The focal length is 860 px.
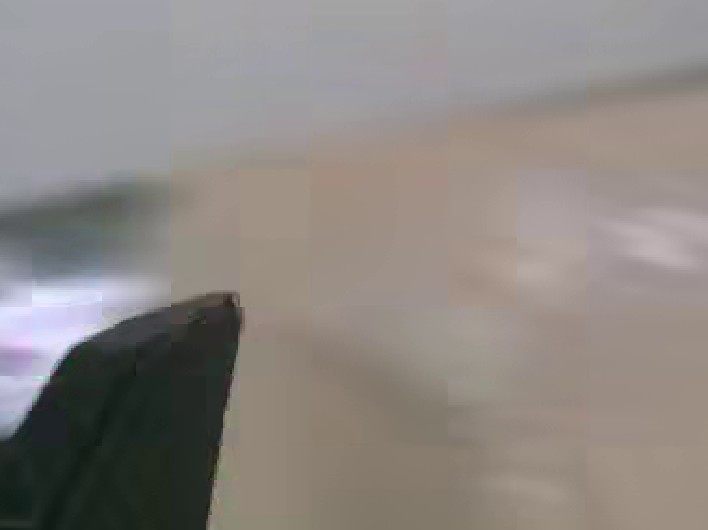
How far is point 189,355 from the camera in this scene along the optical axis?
83 mm

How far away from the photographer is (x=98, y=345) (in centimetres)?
8.1

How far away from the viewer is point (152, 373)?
0.075m

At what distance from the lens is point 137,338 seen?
0.267 ft

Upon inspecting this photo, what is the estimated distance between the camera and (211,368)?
90mm

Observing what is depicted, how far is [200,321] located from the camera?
0.295ft

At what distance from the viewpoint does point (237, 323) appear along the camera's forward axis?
102 mm

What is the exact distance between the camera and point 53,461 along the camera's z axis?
0.065 m

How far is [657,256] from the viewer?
40.6cm
